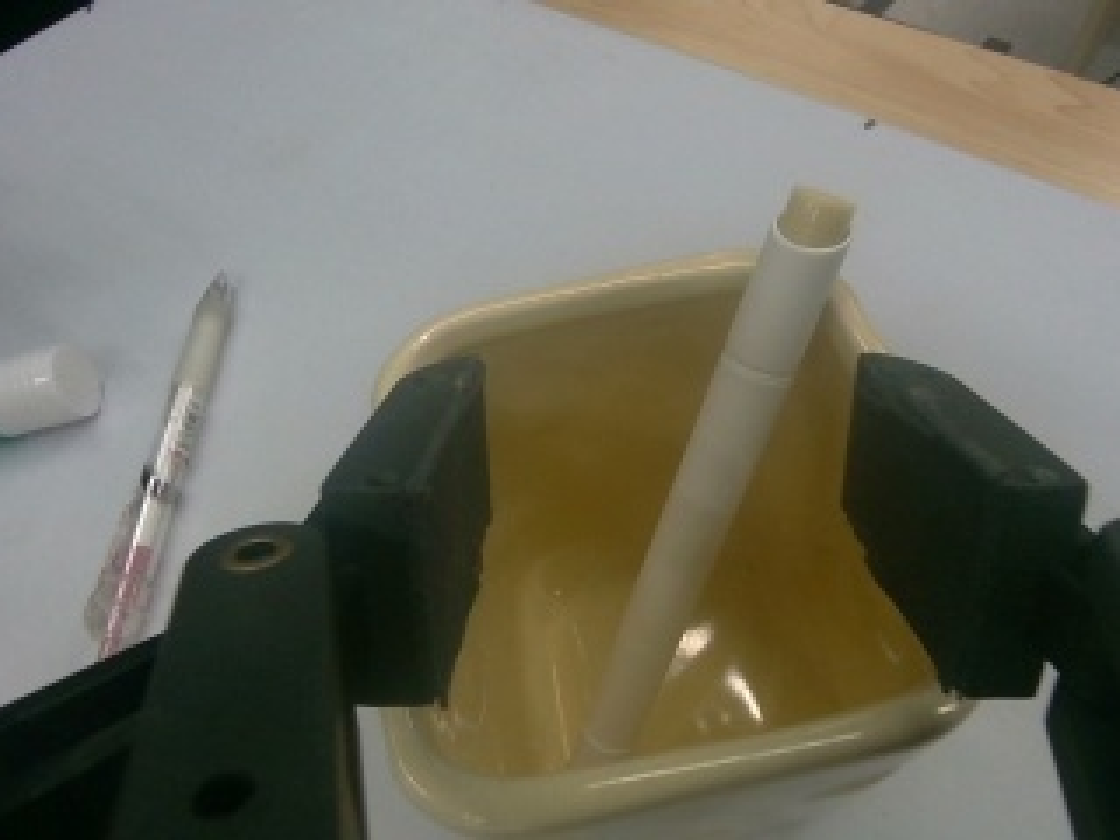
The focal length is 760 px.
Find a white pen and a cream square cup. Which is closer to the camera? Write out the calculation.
White pen: pixel (719, 463), depth ≈ 13.0 cm
Cream square cup: pixel (670, 778), depth ≈ 8.9 cm
Depths: 8.9 < 13.0
Answer: cream square cup
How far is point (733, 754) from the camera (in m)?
0.09
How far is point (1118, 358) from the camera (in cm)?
24.0
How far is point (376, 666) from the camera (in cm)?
7.9
